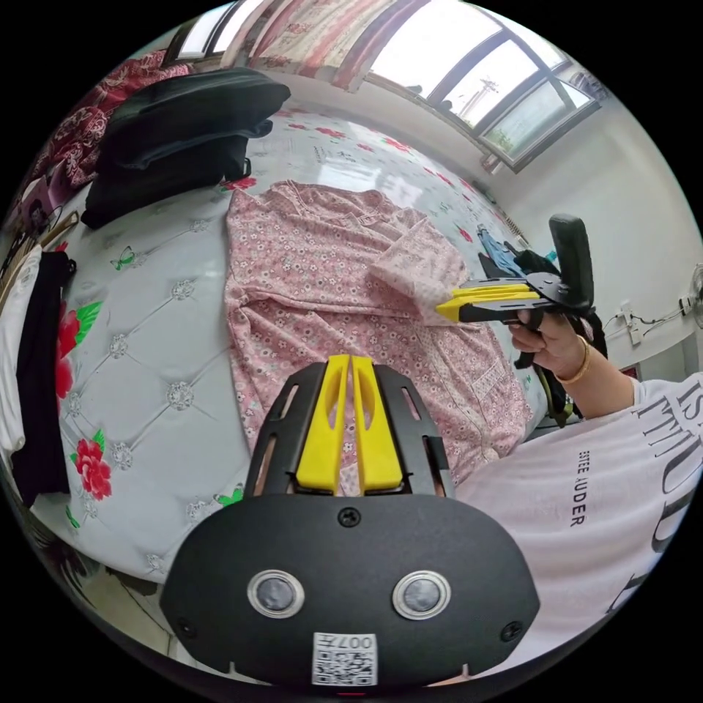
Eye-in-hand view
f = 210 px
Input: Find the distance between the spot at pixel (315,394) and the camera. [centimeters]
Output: Somewhere near 9.2 centimeters.
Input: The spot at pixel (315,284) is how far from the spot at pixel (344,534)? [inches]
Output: It's about 10.9 inches.
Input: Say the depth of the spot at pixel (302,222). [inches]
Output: Maybe 11.7 inches.
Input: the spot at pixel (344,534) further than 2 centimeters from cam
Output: Yes.
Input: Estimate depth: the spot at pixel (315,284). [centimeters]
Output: About 27.3 centimeters.
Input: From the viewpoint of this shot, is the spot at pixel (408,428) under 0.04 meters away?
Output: No.
